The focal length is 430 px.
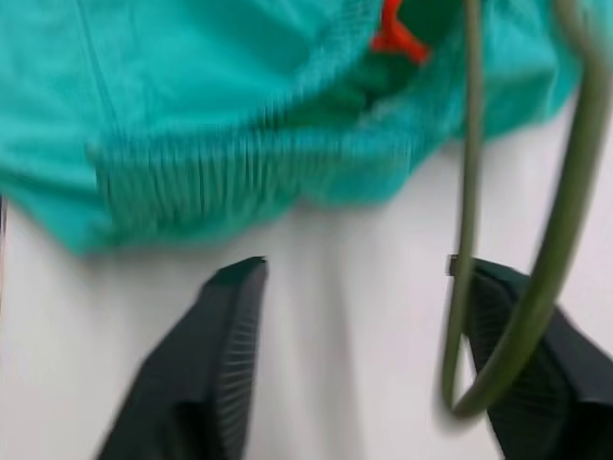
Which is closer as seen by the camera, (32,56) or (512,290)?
(512,290)

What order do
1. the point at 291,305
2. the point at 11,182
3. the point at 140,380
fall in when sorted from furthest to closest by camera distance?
the point at 291,305 > the point at 11,182 > the point at 140,380

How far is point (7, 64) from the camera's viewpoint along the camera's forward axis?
123 millimetres

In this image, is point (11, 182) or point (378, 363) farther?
point (378, 363)

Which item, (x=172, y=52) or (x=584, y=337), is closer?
(x=584, y=337)

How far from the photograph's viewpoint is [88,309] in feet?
0.421

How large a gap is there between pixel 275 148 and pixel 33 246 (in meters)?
0.077

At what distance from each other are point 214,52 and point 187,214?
6.6cm

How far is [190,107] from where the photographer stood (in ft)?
0.471

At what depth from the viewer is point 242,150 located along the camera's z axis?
106 millimetres

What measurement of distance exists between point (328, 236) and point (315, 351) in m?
0.045

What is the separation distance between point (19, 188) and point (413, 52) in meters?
0.135

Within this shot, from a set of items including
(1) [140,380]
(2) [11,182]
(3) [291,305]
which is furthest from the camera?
(3) [291,305]

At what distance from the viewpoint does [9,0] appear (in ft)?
0.414

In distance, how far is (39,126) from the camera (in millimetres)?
125

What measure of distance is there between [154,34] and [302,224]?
8.5cm

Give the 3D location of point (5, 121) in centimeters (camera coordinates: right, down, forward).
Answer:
(-8.5, -3.1, 12.1)

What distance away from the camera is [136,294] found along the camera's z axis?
13.4 cm

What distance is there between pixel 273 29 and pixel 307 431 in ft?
0.482

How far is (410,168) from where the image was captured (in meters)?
0.153

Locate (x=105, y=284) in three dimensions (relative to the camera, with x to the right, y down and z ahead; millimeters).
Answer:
(-61, 17, 131)

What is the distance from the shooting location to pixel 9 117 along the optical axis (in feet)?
0.400

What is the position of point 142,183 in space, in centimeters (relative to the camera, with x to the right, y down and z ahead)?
(-4.0, -1.1, 10.5)
